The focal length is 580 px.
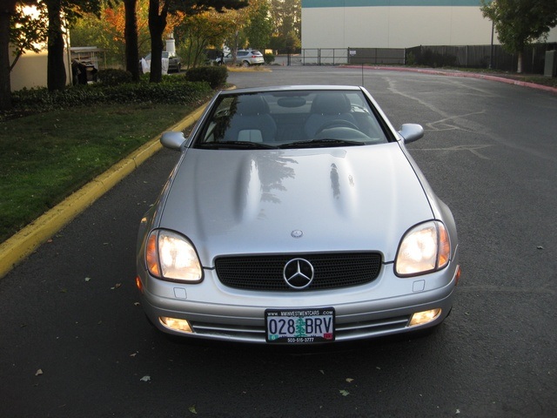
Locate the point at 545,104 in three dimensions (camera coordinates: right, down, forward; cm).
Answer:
(735, -286, 1602)

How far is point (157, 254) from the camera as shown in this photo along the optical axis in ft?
10.6

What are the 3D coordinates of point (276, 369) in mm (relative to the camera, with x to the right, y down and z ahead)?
(-12, 914, 3312)

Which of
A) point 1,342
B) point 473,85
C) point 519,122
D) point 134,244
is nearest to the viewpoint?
point 1,342

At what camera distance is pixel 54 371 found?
3.33 m

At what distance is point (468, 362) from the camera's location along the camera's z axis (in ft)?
10.9

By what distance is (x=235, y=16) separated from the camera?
98.3ft

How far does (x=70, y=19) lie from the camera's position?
639 inches

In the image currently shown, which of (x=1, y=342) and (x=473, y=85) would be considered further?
(x=473, y=85)

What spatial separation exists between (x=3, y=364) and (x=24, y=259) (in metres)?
1.86

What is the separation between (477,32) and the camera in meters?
53.4

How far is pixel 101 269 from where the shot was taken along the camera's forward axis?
484cm

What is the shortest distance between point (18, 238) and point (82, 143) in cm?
473

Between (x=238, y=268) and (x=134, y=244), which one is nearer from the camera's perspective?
(x=238, y=268)

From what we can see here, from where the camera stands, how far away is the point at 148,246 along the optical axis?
10.9 ft

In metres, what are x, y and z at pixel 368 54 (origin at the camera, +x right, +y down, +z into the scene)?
(8.17, -14.01, 52.75)

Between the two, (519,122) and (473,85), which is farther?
(473,85)

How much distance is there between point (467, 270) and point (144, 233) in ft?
8.43

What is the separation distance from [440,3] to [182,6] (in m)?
41.4

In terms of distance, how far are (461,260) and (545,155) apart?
500 centimetres

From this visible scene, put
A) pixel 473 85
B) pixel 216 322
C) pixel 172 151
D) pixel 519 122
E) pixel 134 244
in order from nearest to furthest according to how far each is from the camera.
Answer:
pixel 216 322 < pixel 134 244 < pixel 172 151 < pixel 519 122 < pixel 473 85

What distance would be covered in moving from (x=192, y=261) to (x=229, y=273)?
8.4 inches

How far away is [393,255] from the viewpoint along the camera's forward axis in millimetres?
3074
